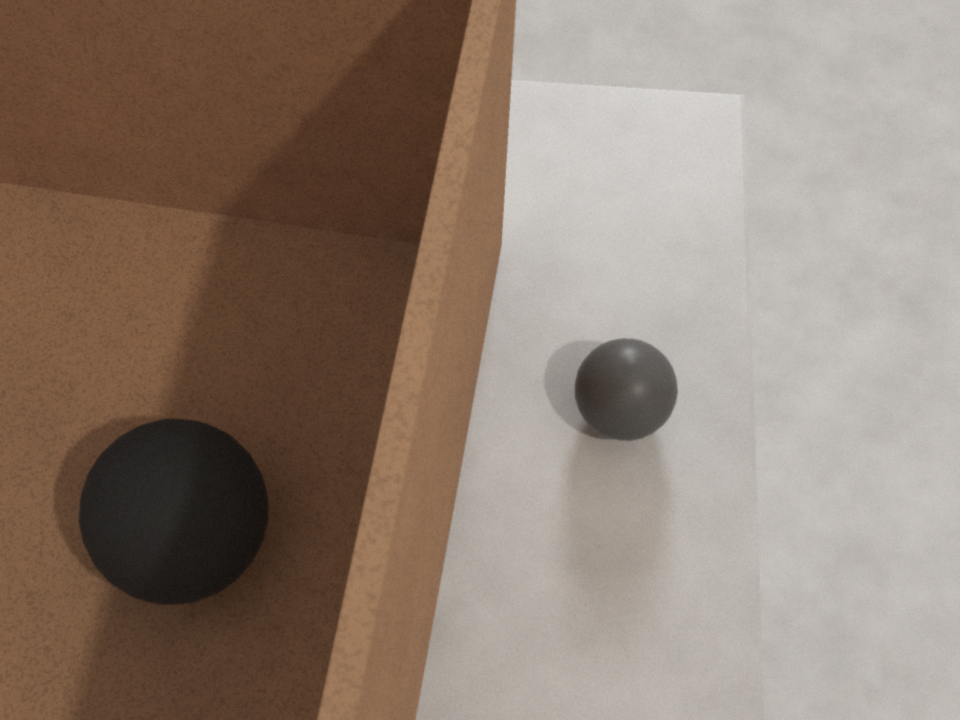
Euclidean the ball at x=626, y=389–the point at x=144, y=395: 6.5 inches
the ball at x=626, y=389 z-depth: 16.4 inches
the point at x=923, y=371 camera depth: 48.0 inches
the point at x=800, y=448 vs the point at x=444, y=584 nearer: the point at x=444, y=584
